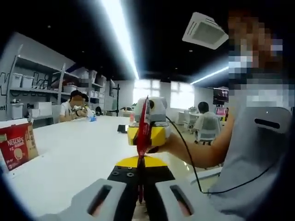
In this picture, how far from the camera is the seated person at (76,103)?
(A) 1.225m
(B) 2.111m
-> A
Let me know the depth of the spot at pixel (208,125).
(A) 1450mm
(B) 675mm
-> A
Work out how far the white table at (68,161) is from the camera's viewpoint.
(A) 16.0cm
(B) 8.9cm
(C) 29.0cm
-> C
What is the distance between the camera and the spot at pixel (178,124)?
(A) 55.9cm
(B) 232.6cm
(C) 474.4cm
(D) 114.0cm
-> C
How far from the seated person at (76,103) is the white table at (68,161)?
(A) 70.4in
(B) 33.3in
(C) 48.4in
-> C
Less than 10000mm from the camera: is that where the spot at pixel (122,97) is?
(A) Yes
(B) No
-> A
